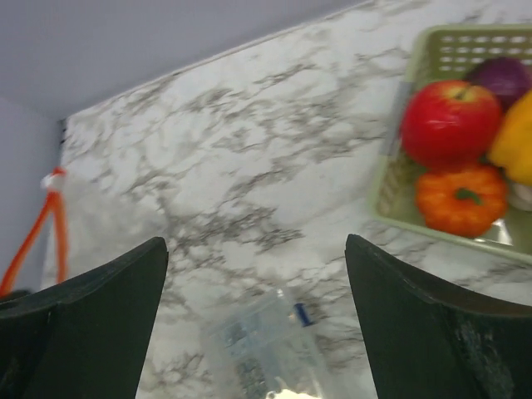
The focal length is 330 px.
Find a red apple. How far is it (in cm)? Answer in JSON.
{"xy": [451, 122], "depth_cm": 26.5}
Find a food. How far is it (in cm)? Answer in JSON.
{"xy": [460, 203], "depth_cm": 30.5}
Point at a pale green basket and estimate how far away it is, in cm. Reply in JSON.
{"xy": [447, 50], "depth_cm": 34.7}
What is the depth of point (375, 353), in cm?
10.9
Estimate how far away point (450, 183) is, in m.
0.312
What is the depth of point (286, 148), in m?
0.469
